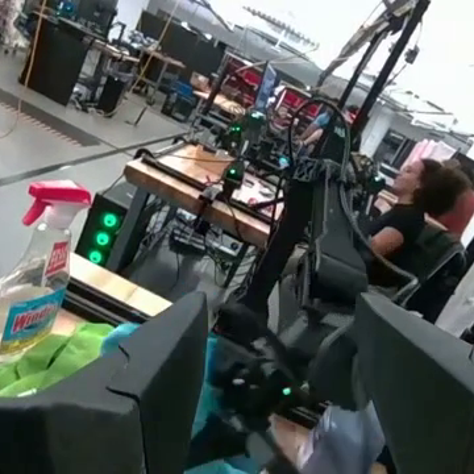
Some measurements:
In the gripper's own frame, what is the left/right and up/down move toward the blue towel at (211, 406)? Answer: 47 mm to the left and 242 mm down.
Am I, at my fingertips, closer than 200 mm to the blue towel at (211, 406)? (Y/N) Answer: N.
